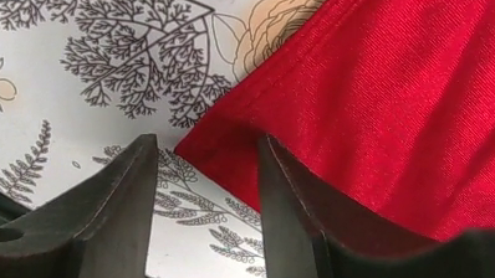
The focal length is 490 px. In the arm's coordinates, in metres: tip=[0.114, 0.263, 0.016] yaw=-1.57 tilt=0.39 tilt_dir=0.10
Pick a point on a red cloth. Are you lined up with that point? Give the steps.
Red cloth: pixel (440, 91)
Spot straight below the gripper: (206, 139)
Error right in the image ≈ 0.068 m
Error up in the image ≈ 0.018 m
Image right, in the arm's axes = (cos(yaw), sin(yaw)) = (cos(-1.57), sin(-1.57)) = (0.001, -1.000)
Image up, in the arm's axes = (-sin(yaw), cos(yaw)) = (1.000, 0.001)
Move = error right * image right + error up * image up = 0.068 * (0.001, -1.000) + 0.018 * (1.000, 0.001) = (0.018, -0.068) m
Goal = tip + move = (0.114, 0.263) + (0.018, -0.068) = (0.132, 0.195) m
Length of the move = sqrt(0.018^2 + (-0.068)^2) = 0.070 m
Lined up (within 0.02 m)? 0.070 >= 0.02, so no
